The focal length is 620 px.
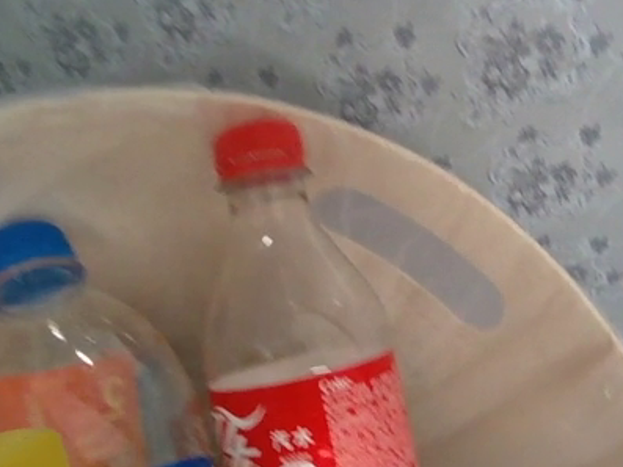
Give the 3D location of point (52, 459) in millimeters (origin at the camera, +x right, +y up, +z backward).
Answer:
(-38, -33, -93)

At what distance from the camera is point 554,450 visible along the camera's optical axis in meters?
0.23

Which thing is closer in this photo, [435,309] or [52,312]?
[52,312]

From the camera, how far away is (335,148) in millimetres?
228

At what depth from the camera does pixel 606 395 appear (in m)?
0.21

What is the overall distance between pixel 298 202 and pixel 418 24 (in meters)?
0.15

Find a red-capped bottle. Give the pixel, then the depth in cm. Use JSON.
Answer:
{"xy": [308, 444], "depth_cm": 17.4}

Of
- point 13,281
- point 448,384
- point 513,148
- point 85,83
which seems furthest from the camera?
point 85,83

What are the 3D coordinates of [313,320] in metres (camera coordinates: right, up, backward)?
(0.001, -0.026, -0.187)

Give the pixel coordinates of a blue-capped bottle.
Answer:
[46, 397]

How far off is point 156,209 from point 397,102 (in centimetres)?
16.8

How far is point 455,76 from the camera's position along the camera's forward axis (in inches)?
12.88

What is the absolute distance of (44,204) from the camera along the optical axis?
0.21 m

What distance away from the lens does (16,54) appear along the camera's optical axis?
0.41 m

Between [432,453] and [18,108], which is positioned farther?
[432,453]

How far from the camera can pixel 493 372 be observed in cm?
24.9

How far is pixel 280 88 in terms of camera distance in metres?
0.37

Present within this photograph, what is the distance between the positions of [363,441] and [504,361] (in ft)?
0.30

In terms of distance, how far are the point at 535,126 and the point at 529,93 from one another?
2.2 cm

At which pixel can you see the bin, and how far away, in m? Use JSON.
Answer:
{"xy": [540, 373], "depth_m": 0.231}
